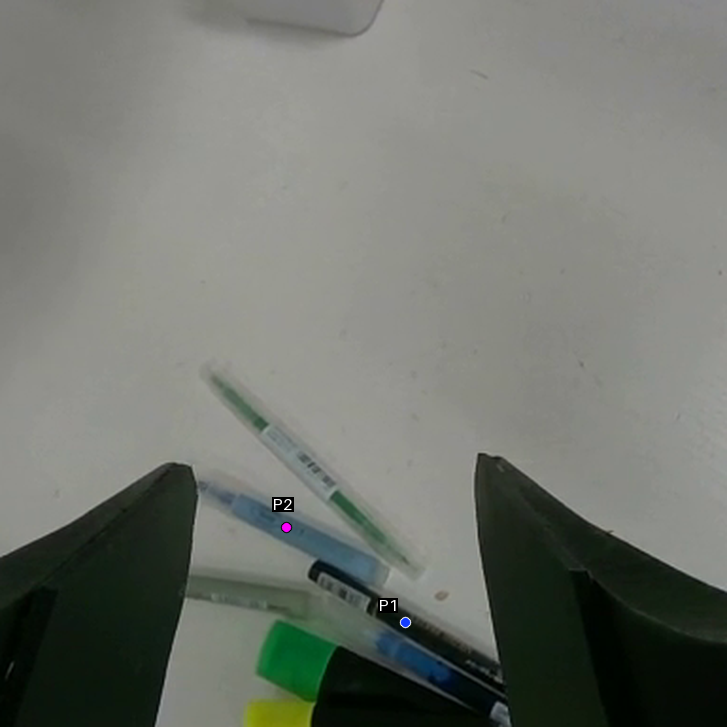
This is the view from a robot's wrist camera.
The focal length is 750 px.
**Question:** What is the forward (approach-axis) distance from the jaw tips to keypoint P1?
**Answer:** Around 42 mm forward.

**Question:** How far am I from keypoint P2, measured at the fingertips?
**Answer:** Approximately 200 mm.

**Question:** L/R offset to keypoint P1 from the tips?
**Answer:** Close to 24 mm to the right.

